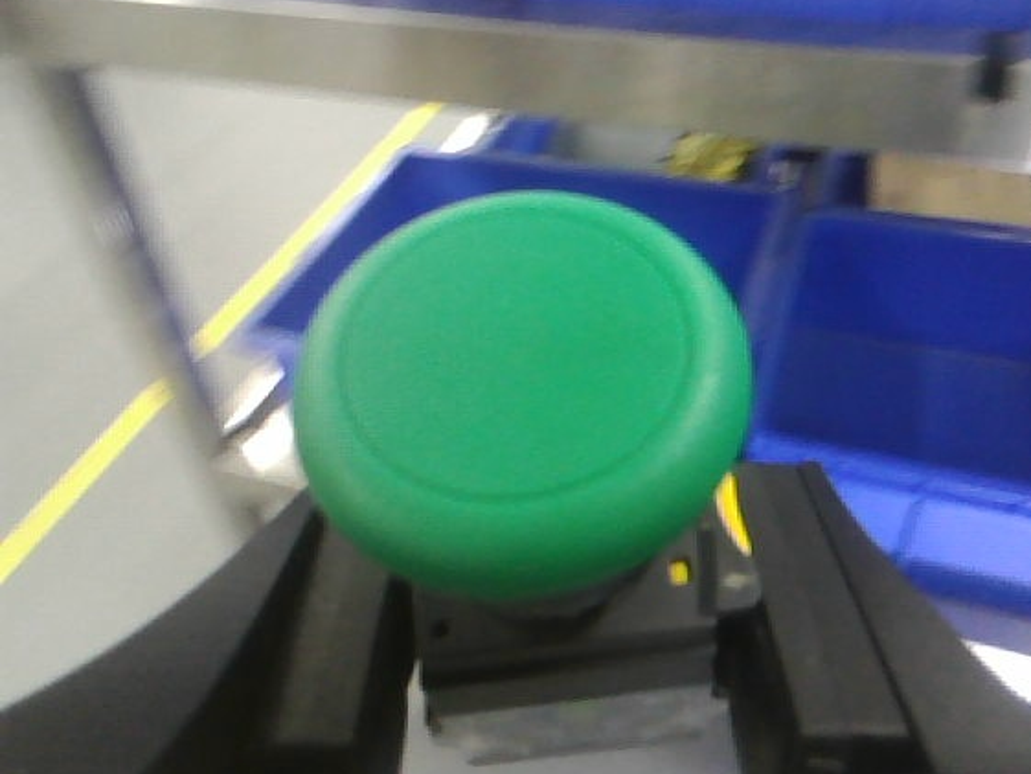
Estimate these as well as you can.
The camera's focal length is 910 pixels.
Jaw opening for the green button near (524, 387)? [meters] roughly 0.041 meters
